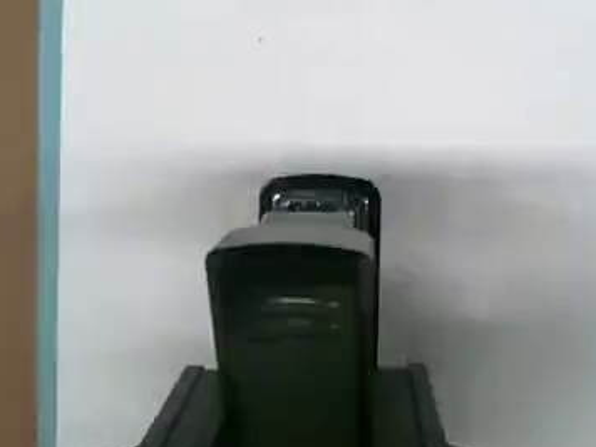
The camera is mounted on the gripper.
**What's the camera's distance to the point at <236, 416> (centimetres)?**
13.3 centimetres.

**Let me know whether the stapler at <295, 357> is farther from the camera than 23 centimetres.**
No.

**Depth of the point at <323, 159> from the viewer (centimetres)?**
23.0 centimetres.

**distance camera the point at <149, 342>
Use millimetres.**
251 millimetres.

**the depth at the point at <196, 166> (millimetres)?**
238 millimetres.

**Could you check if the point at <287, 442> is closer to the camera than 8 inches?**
Yes.

